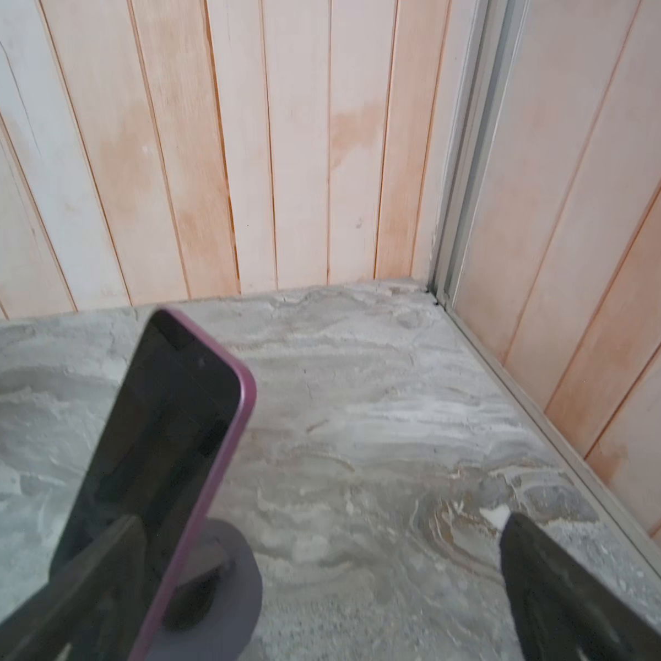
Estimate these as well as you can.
Which side of the fingers is the purple-edged phone at pixel (161,435) on, and how far over? Reply in plain English.
Laterally, the purple-edged phone at pixel (161,435) lies away from the gripper tips by 6.4 centimeters left.
distance camera the purple-edged phone at pixel (161,435)
Reply in plain English.
The purple-edged phone at pixel (161,435) appears at a camera distance of 15.2 centimeters.
